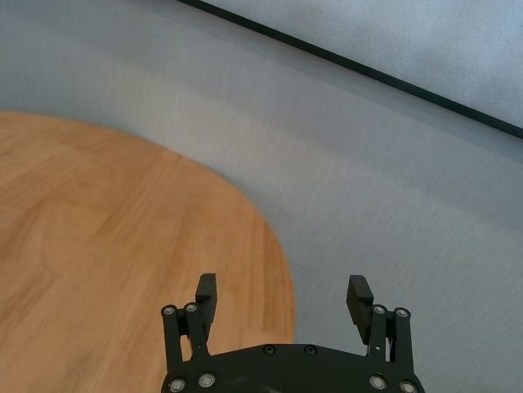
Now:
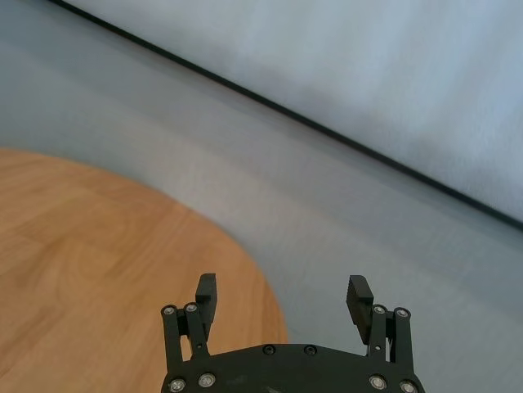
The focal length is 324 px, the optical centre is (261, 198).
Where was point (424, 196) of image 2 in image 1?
[430, 116]
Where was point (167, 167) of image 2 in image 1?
[149, 111]
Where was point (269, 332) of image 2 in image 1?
[271, 273]
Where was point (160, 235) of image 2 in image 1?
[149, 186]
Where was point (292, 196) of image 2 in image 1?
[285, 130]
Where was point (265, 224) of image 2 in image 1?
[260, 163]
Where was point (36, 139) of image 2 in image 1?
[2, 95]
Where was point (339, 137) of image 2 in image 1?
[333, 57]
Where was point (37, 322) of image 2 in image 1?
[25, 292]
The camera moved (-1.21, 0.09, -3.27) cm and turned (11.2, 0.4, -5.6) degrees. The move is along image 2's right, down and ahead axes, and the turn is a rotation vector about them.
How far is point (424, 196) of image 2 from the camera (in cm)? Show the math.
In image 1: (430, 116)
Lens distortion: small
Corrected for the turn = (430, 116) rotated by (-11.2, -0.4, 5.6) degrees = (427, 197)
Parallax in x = 427 - 424 = 3 px, too small to triangulate
Estimated depth ~ 50.4 cm
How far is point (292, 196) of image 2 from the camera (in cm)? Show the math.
In image 1: (285, 130)
Lens distortion: small
Corrected for the turn = (285, 130) rotated by (-11.2, -0.4, 5.6) degrees = (286, 197)
Parallax in x = 286 - 292 = -6 px, too small to triangulate
Estimated depth ~ 57.1 cm
